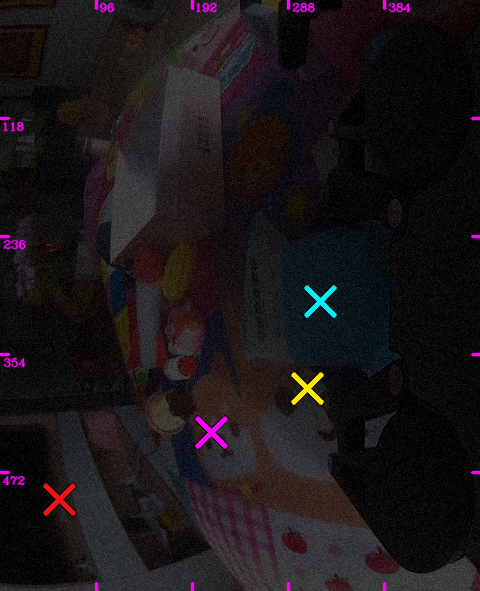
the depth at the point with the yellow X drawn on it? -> 18.1 centimeters.
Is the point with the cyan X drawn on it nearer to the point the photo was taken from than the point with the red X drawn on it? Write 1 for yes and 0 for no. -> 1
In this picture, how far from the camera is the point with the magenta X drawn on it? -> 28.3 centimeters.
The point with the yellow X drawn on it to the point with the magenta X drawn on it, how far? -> 15.5 centimeters.
